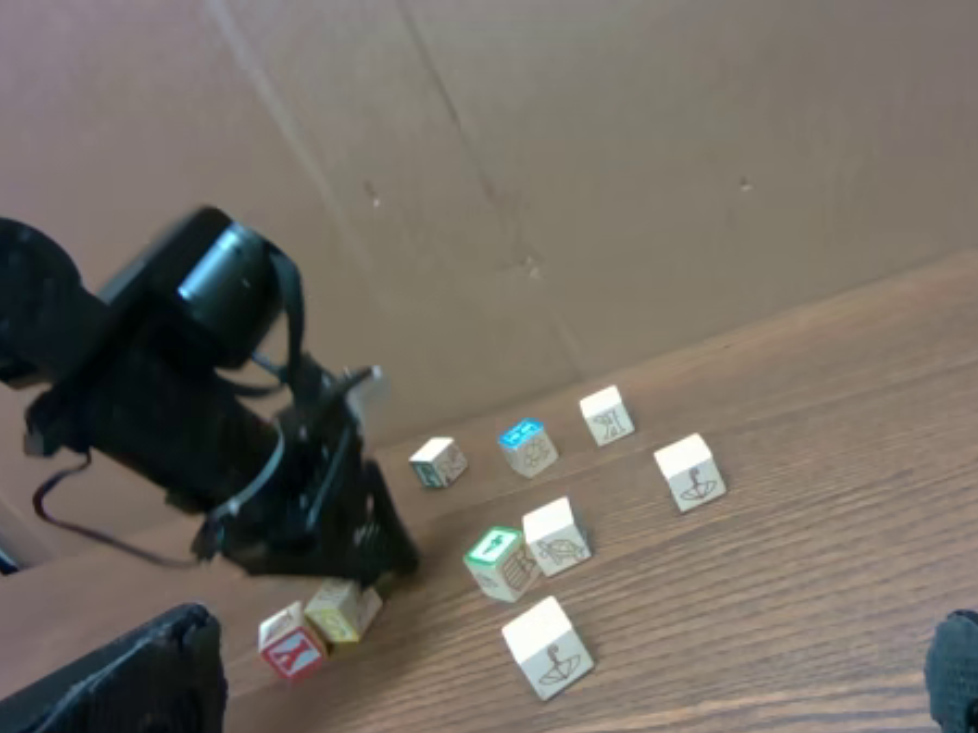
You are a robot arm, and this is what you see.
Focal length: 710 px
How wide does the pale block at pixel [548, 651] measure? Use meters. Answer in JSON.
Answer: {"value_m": 0.031}
